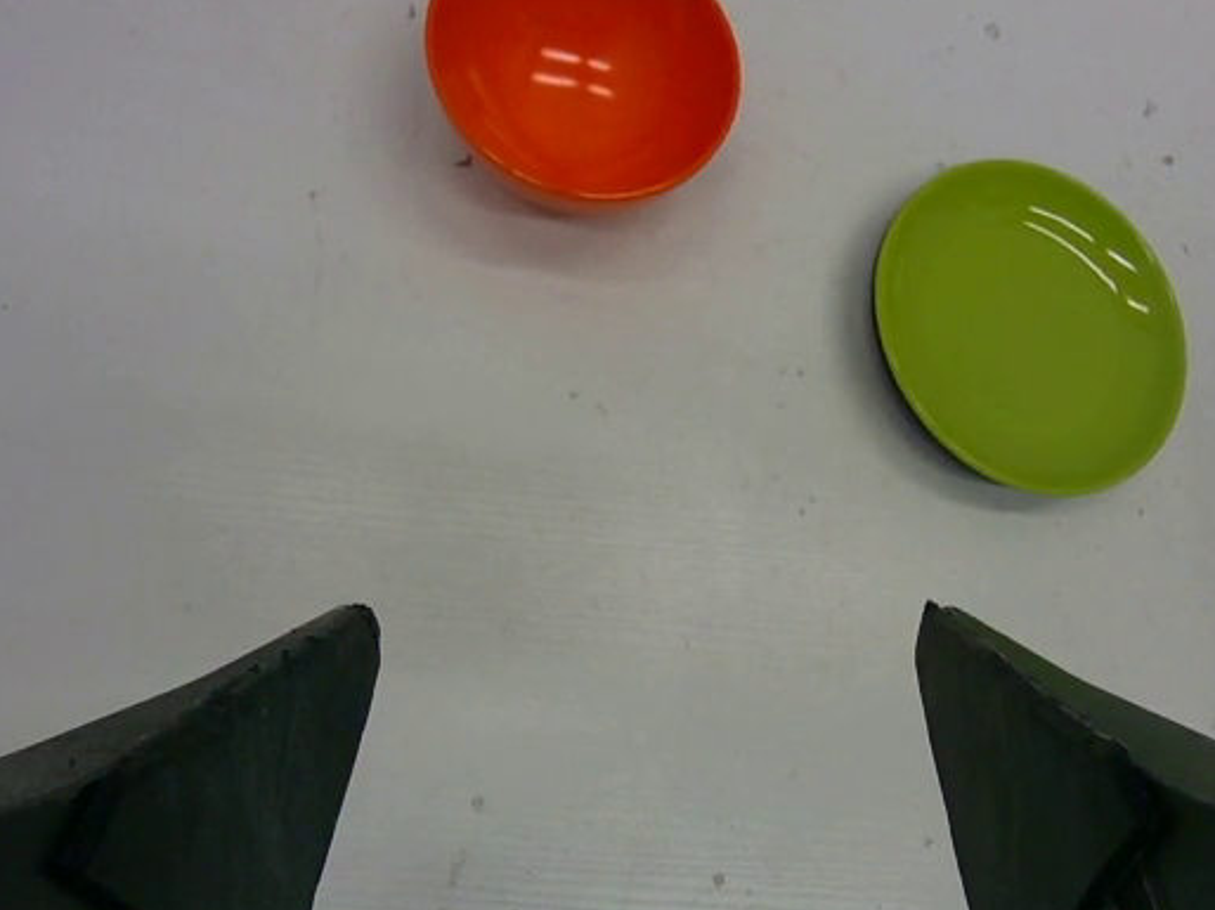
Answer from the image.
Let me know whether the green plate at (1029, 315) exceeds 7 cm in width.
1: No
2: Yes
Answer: 2
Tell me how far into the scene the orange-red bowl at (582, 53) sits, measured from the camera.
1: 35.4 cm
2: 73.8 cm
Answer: 1
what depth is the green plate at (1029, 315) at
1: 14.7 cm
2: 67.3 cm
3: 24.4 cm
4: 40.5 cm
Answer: 4
